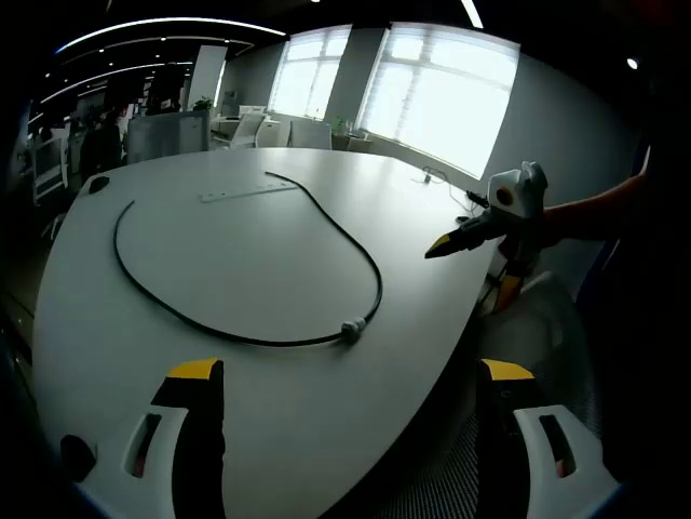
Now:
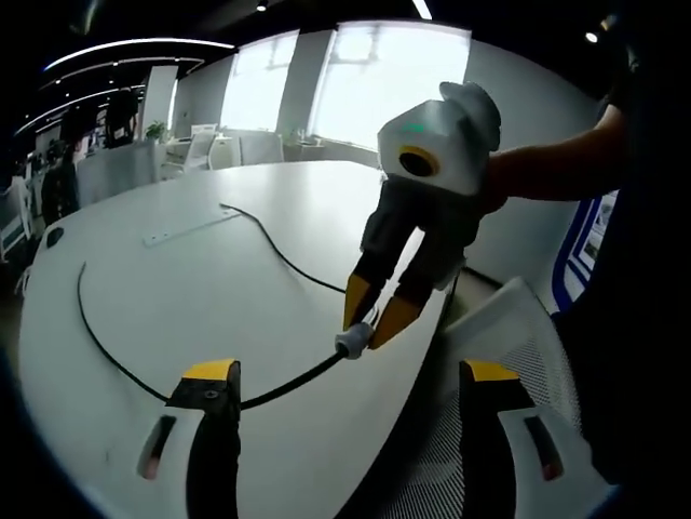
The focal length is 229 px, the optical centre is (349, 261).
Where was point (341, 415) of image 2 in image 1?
[387, 373]
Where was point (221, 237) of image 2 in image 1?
[276, 205]
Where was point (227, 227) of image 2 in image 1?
[283, 197]
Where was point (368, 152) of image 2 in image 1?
[415, 153]
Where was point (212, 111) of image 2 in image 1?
[259, 95]
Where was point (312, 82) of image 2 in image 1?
[363, 77]
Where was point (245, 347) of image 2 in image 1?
[301, 300]
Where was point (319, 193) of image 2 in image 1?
[368, 182]
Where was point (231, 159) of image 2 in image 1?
[278, 142]
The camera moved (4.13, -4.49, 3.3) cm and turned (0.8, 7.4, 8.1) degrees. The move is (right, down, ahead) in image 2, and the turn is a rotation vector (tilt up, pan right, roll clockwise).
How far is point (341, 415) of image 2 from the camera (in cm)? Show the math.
Match in image 1: (387, 373)
Lens distortion: too large to triangulate
Depth by eye: about 22.1 cm
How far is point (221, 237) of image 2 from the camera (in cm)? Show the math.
Match in image 1: (276, 205)
Lens distortion: too large to triangulate
Depth by eye: about 47.9 cm
